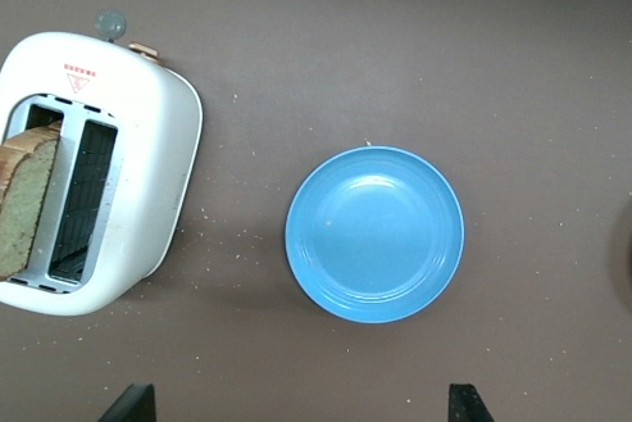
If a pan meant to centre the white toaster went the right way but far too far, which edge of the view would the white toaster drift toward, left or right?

right

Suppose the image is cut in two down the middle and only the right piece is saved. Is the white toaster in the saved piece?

no

